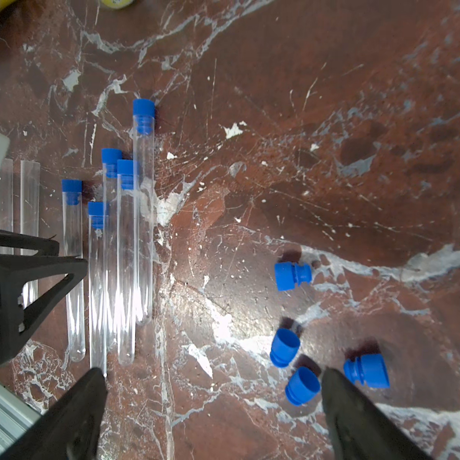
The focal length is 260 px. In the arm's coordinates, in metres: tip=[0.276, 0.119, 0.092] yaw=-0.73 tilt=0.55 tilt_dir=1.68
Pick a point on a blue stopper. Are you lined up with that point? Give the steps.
Blue stopper: pixel (363, 368)
Going straight down, the gripper lands at: (266, 299)
Offset right in the picture ≈ 0.057 m
Offset up in the picture ≈ -0.023 m
Picture right, in the arm's axes = (cos(yaw), sin(yaw)) = (cos(-0.73), sin(-0.73)) = (0.745, -0.667)
Picture up, in the arm's axes = (-sin(yaw), cos(yaw)) = (0.667, 0.745)
Move = offset right * picture right + offset up * picture up = 0.057 * (0.745, -0.667) + (-0.023) * (0.667, 0.745) = (0.027, -0.055) m
Goal = tip + move = (0.276, 0.119) + (0.027, -0.055) = (0.303, 0.064) m
Length of the move = sqrt(0.027^2 + (-0.055)^2) = 0.061 m
Lined up (within 0.02 m)? 0.061 >= 0.02, so no
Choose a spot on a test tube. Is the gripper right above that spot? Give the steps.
Test tube: pixel (144, 109)
Going straight down, the gripper lands at: (266, 299)
Offset right in the picture ≈ -0.088 m
Offset up in the picture ≈ 0.120 m
Picture right, in the arm's axes = (cos(yaw), sin(yaw)) = (cos(-0.73), sin(-0.73)) = (0.745, -0.667)
Picture up, in the arm's axes = (-sin(yaw), cos(yaw)) = (0.667, 0.745)
Move = offset right * picture right + offset up * picture up = -0.088 * (0.745, -0.667) + 0.120 * (0.667, 0.745) = (0.014, 0.148) m
Goal = tip + move = (0.276, 0.119) + (0.014, 0.148) = (0.290, 0.267) m
Length of the move = sqrt(0.014^2 + 0.148^2) = 0.149 m
Lined up (within 0.02 m)? 0.149 >= 0.02, so no
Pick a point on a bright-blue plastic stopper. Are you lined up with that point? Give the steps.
Bright-blue plastic stopper: pixel (292, 273)
Going straight down, the gripper lands at: (266, 299)
Offset right in the picture ≈ 0.017 m
Offset up in the picture ≈ 0.021 m
Picture right, in the arm's axes = (cos(yaw), sin(yaw)) = (cos(-0.73), sin(-0.73)) = (0.745, -0.667)
Picture up, in the arm's axes = (-sin(yaw), cos(yaw)) = (0.667, 0.745)
Move = offset right * picture right + offset up * picture up = 0.017 * (0.745, -0.667) + 0.021 * (0.667, 0.745) = (0.027, 0.004) m
Goal = tip + move = (0.276, 0.119) + (0.027, 0.004) = (0.303, 0.123) m
Length of the move = sqrt(0.027^2 + 0.004^2) = 0.027 m
Lined up (within 0.02 m)? 0.027 >= 0.02, so no
